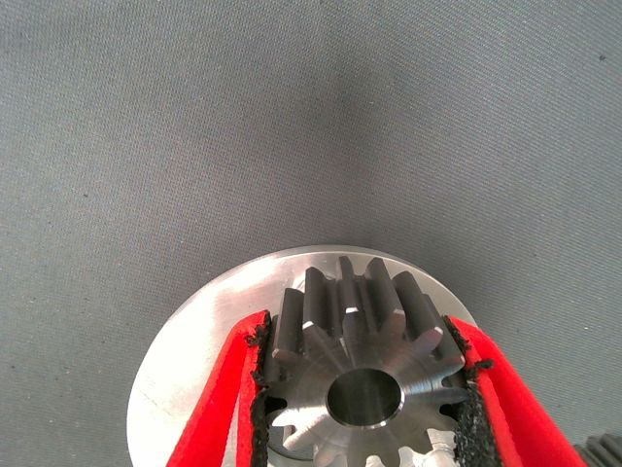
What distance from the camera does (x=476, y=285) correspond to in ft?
0.434

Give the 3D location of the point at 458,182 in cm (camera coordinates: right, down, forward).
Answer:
(4.5, -1.7, 12.0)

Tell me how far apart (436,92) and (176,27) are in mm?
74

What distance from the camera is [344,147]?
0.366 feet

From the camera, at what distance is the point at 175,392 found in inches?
4.77

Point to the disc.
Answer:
[194,390]

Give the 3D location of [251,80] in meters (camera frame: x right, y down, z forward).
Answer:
(-0.018, -0.043, 0.103)

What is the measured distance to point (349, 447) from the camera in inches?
3.13

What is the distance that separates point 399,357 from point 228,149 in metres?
0.072

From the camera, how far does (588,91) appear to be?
11.5cm

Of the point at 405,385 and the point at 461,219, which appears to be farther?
the point at 461,219

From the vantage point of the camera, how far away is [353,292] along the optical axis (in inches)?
3.16

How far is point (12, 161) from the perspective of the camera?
101 mm

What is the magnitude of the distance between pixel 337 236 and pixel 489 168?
0.053 meters

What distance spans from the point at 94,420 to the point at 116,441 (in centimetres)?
1.1

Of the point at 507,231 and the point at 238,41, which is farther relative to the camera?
the point at 507,231

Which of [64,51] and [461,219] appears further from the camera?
[461,219]

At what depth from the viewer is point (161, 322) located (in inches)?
4.78
